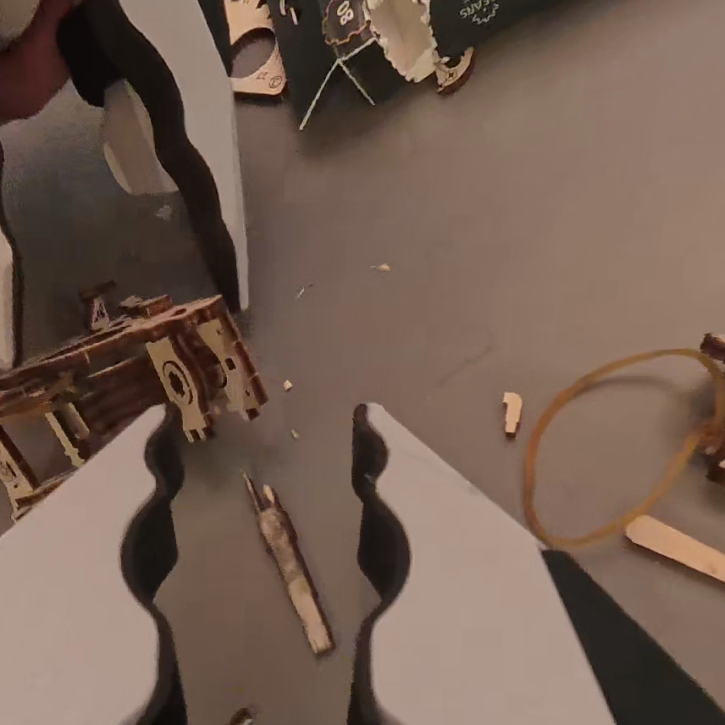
camera-nearest of the spot at pixel (677, 419) and the spot at pixel (638, 0):
The spot at pixel (677, 419).
camera-nearest of the thin wooden strip located at (286, 560) and the spot at pixel (303, 196):
The thin wooden strip located at (286, 560).
camera-nearest of the spot at pixel (65, 168) and the grey table located at (599, 207):
The grey table located at (599, 207).
camera-nearest of the spot at pixel (34, 215) and the spot at pixel (109, 364):
The spot at pixel (109, 364).
the spot at pixel (300, 70) distance from viewpoint:
23.8 centimeters.
est. distance the thin wooden strip located at (286, 560) to the grey table located at (599, 207):
12.5 centimeters.
distance between the spot at pixel (109, 364) and the spot at pixel (638, 0):
17.7 centimeters.
est. distance the spot at pixel (677, 419) to the spot at pixel (300, 70):
15.8 centimeters.
